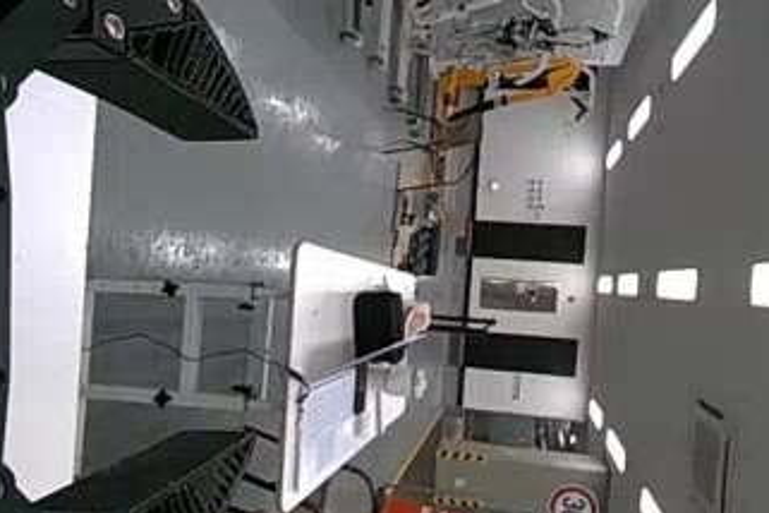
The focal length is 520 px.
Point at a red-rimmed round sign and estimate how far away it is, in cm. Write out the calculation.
Location: (573, 509)
Endpoints: (549, 510), (597, 510)
Apparent size = 597 - 549 = 48 px
Actual size ~ 42.3 cm
Depth = focal length * actual size / apparent size = 520 * 42.3 / 48 = 458.2 cm
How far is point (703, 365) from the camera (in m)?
4.264
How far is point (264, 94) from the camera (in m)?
2.311
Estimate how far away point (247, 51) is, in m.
2.138
